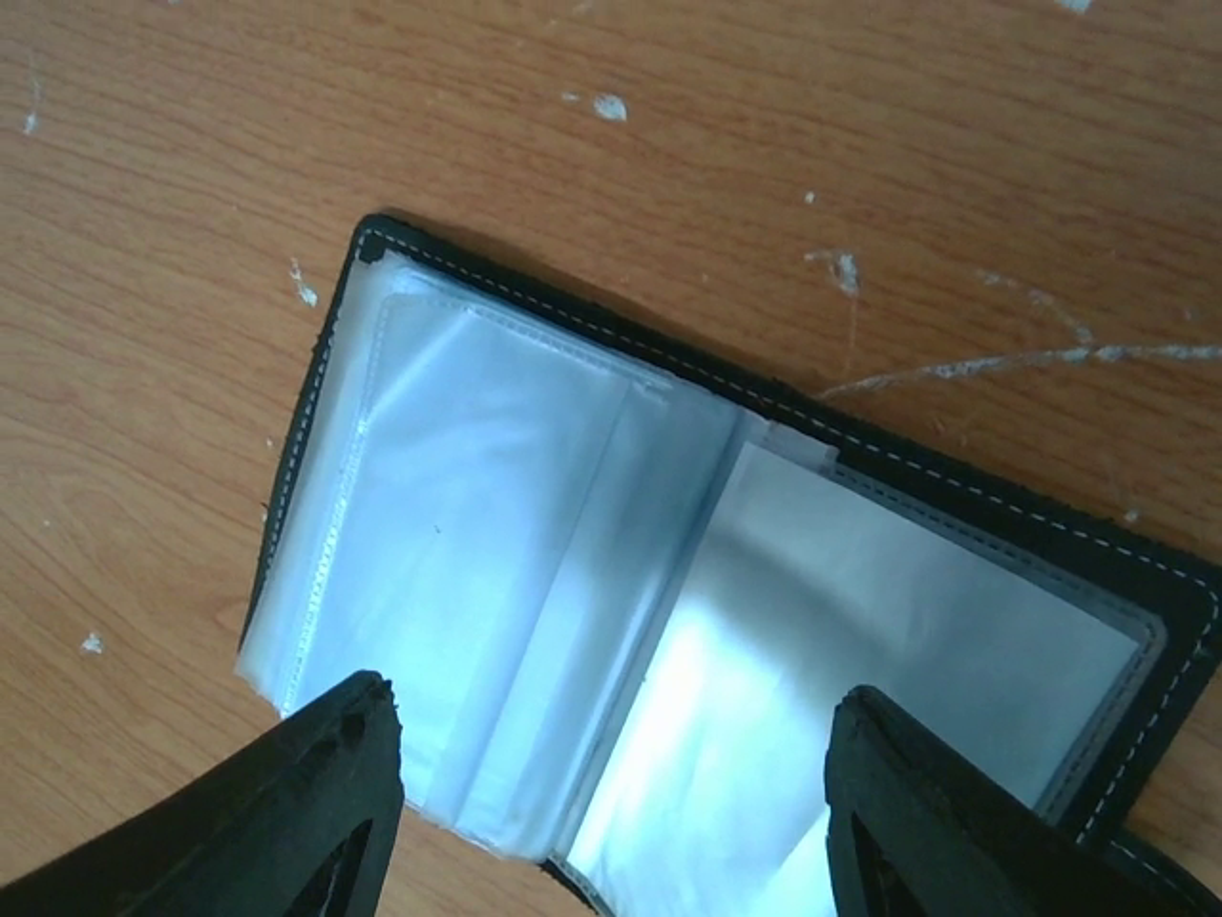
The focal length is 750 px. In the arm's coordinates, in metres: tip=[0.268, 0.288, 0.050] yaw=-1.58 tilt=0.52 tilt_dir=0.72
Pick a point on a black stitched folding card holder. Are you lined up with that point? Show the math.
Black stitched folding card holder: pixel (621, 564)
Spot straight below the gripper: (687, 634)
Gap right in the image ≈ -0.011 m
Gap up in the image ≈ 0.011 m
Image right, in the arm's axes = (cos(yaw), sin(yaw)) = (cos(-1.58), sin(-1.58)) = (-0.009, -1.000)
Image up, in the arm's axes = (-sin(yaw), cos(yaw)) = (1.000, -0.009)
Move = gap right × image right + gap up × image up = -0.011 × (-0.009, -1.000) + 0.011 × (1.000, -0.009) = (0.011, 0.011) m
New position = tip + move = (0.268, 0.288) + (0.011, 0.011) = (0.279, 0.299) m
Length of the move = √(0.011² + 0.011²) = 0.016 m
Lined up (within 0.02 m)? 0.016 < 0.02, so yes
